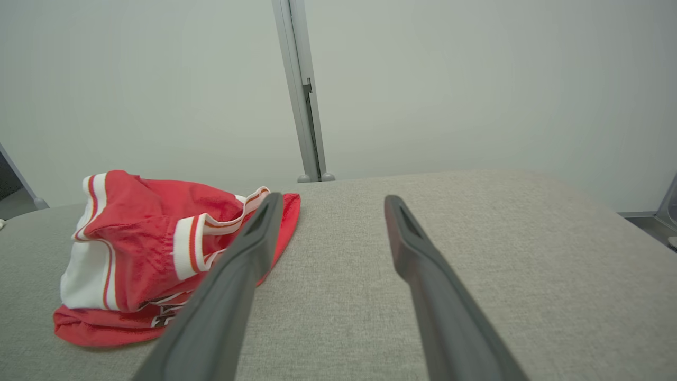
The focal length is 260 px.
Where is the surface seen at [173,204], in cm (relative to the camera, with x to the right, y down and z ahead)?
(-13.1, 1.3, 20.4)

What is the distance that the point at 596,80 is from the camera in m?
0.560

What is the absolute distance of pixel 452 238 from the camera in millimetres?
273

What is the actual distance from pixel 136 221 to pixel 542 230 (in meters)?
0.368

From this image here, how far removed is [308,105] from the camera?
66.5cm

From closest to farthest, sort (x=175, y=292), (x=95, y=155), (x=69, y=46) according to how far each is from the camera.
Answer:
(x=175, y=292) → (x=69, y=46) → (x=95, y=155)

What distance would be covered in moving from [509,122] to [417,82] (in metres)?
0.253

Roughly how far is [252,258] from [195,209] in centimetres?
17.0

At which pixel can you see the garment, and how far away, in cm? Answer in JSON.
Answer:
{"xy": [153, 248], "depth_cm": 16.5}

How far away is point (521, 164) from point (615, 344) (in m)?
0.610

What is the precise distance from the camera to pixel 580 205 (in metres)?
0.309

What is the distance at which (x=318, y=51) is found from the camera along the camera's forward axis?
58.5cm

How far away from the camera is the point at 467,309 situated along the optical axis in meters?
0.063

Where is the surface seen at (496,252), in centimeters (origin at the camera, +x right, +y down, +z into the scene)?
(15.6, 6.3, 25.0)

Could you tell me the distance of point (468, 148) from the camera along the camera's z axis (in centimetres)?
66.8

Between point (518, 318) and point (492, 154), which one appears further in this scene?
point (492, 154)

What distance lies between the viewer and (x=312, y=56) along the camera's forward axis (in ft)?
1.941

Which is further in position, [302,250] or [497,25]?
[497,25]
